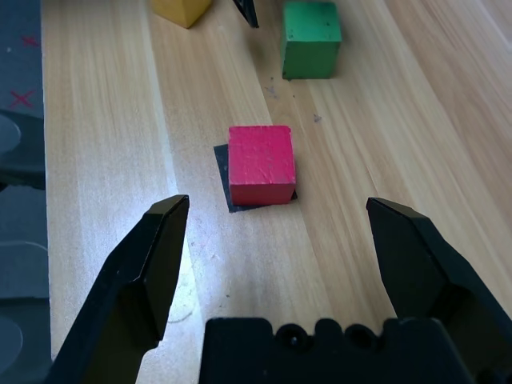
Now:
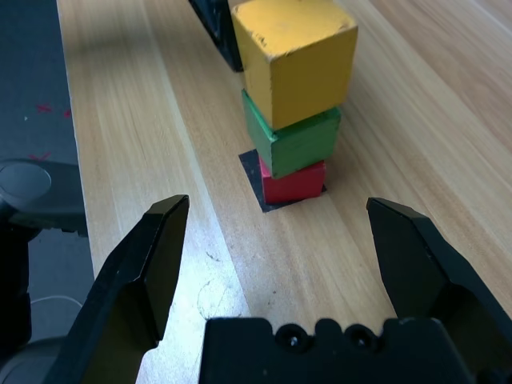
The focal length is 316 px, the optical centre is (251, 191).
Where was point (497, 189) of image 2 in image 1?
[464, 220]
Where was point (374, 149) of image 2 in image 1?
[352, 160]
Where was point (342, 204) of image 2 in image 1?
[310, 214]
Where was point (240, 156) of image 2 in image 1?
[215, 148]
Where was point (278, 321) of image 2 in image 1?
hidden
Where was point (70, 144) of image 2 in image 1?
hidden
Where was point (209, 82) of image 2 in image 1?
[195, 61]
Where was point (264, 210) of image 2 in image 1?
[230, 210]
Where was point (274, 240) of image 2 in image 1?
[235, 242]
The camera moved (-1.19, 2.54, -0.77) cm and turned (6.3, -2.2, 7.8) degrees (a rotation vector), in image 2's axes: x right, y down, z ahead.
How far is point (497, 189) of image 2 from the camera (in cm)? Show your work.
Same point in image 1: (464, 220)
Lens distortion: small
Without the rotation = (464, 220) rotated by (-6.3, 2.2, -7.8) degrees = (489, 225)
Disparity in y = 225 - 189 = 36 px
Pixels from centre = 225 - 191 = 34 px
Depth = (focal length × move down - pixels from centre × move ahead) / disparity = (316 × 2.54 - 34 × (-0.77)) / 36 = (802.64 - (-26.18)) / 36 = 828.82 / 36 = 23.0 cm
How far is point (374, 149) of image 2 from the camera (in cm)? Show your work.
Same point in image 1: (352, 160)
Lens distortion: small
Without the rotation = (352, 160) rotated by (-6.3, 2.2, -7.8) degrees = (362, 180)
Disparity in y = 180 - 149 = 31 px
Pixels from centre = 180 - 191 = -11 px
Depth = (focal length × move down - pixels from centre × move ahead) / disparity = (316 × 2.54 - (-11) × (-0.77)) / 31 = (802.64 - 8.47) / 31 = 794.17 / 31 = 25.6 cm
